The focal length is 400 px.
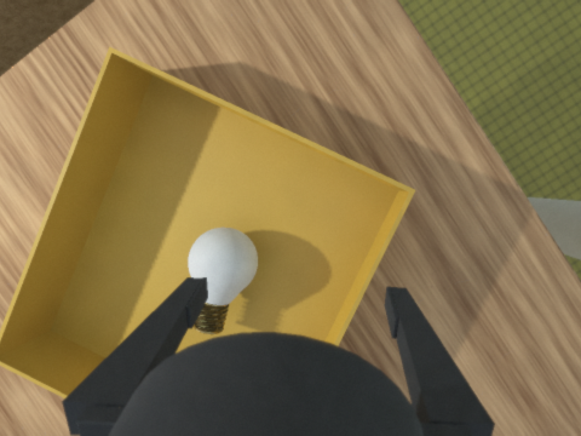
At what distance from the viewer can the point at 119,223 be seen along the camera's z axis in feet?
1.24

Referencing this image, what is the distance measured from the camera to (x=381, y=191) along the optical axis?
0.34m

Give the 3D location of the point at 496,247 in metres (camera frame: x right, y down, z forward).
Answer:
(0.176, 0.025, 0.332)

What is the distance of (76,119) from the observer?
14.86 inches

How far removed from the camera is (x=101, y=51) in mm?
369

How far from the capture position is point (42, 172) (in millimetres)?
387

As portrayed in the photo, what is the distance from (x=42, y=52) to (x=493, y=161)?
1.336 ft

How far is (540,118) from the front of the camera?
3.542 feet

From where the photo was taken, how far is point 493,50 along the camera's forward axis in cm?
108.4

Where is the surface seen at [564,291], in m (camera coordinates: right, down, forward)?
(0.232, 0.062, 0.326)

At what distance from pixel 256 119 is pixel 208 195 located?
10.1cm

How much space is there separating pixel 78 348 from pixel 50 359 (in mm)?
29

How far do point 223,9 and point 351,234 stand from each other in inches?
8.75

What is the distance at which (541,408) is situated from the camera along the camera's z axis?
1.107ft
